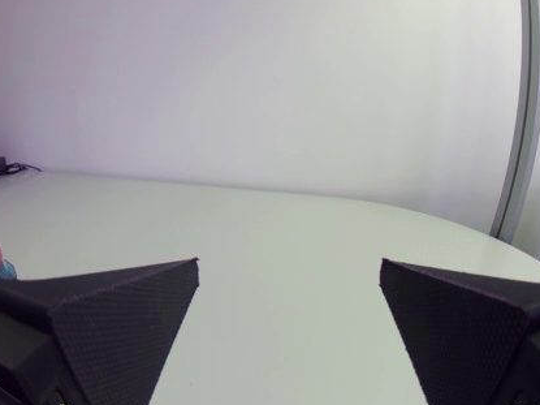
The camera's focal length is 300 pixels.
Checking: how far is the spot at (x=515, y=52) from my camera right now? (in mm) Digits only. 588
The spot at (x=311, y=207) — depth? (in mm) Digits only. 696
closest to cam between the spot at (x=432, y=188) and the spot at (x=272, y=257)? spot at (x=272, y=257)
I'd like the distance from the camera to the spot at (x=319, y=1). (in mm) Digits only. 620
Given 1000mm, is the spot at (x=349, y=119) nearer the camera than that? yes
Less than 100mm from the camera: is that where the spot at (x=396, y=391) is? no
